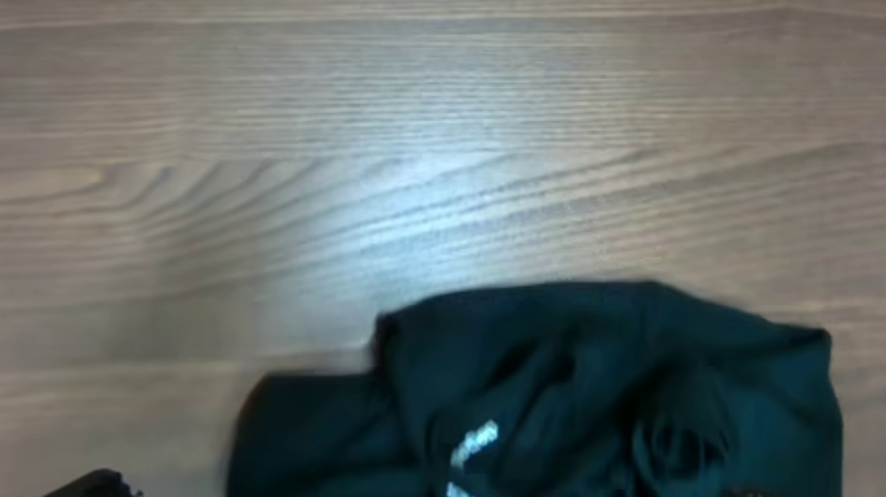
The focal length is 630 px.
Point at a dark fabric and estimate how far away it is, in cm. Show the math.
Location: (654, 398)
Endpoints: (231, 471), (841, 433)
Size in the image = sqrt((841 - 231)^2 + (471 - 433)^2) = 611 px
True size ≈ 41.5 cm
Distance from the camera = focal length * true size / size in the image = 630 * 41.5 / 611 = 42.8 cm
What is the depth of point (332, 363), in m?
0.411
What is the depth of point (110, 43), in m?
0.385
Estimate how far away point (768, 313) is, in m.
0.466
